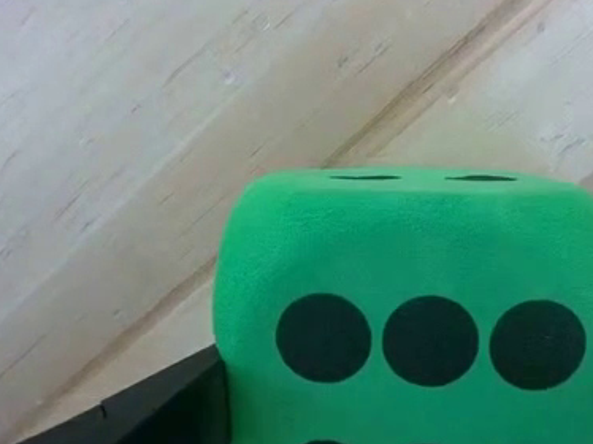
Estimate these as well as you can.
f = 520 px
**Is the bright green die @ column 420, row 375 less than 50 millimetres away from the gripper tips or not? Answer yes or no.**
Yes

